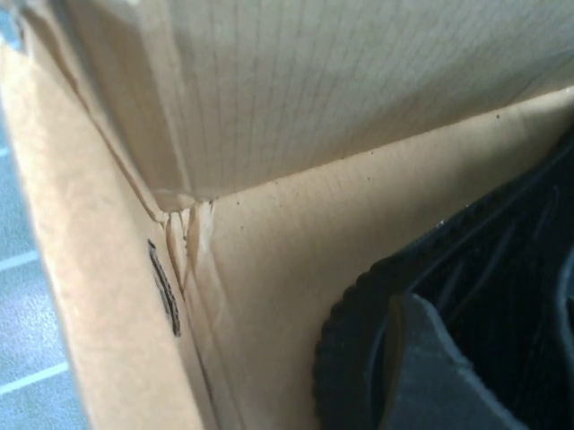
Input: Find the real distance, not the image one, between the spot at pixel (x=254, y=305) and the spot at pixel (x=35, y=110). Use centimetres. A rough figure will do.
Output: Roughly 11 centimetres.
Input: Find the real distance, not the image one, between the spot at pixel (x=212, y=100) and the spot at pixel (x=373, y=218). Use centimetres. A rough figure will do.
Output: Roughly 10 centimetres.
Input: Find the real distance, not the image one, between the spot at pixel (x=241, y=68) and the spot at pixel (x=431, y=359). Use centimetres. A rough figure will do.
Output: Roughly 7 centimetres.
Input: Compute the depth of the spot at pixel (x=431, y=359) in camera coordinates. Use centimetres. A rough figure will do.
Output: 8 centimetres.
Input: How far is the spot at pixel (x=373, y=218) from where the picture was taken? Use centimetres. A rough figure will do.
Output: Somewhere near 20 centimetres.
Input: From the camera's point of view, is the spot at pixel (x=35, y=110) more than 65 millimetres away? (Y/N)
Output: Y
